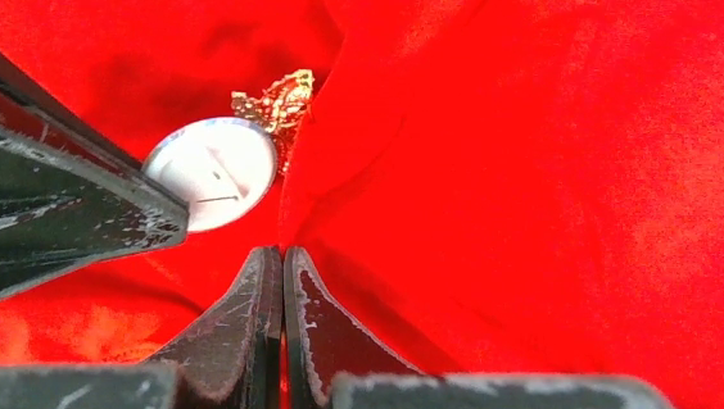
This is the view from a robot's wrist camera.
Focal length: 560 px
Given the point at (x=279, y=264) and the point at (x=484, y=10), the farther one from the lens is the point at (x=484, y=10).
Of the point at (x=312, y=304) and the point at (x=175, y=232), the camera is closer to the point at (x=312, y=304).
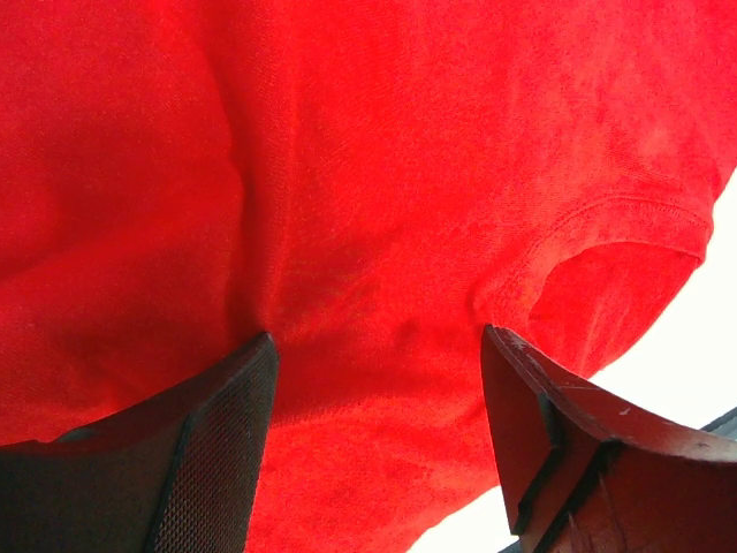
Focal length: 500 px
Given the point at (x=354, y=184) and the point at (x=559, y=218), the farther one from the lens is the point at (x=559, y=218).
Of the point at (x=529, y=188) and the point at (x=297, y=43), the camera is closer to the point at (x=297, y=43).
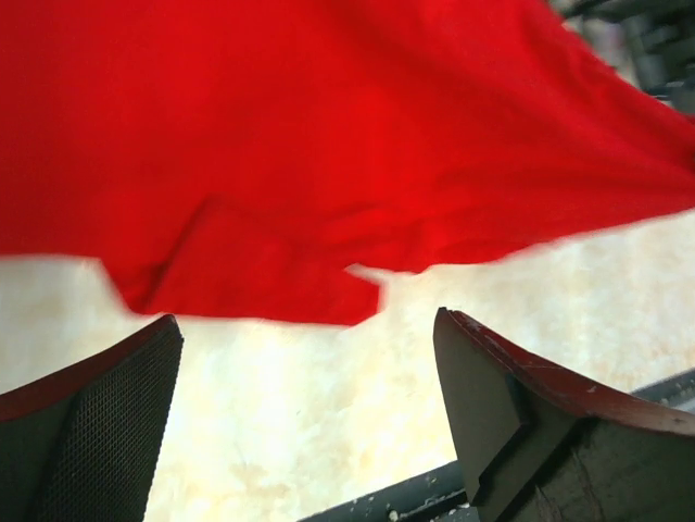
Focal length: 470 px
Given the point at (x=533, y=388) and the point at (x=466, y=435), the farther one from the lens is the point at (x=466, y=435).
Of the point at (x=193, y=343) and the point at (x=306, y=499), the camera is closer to the point at (x=193, y=343).
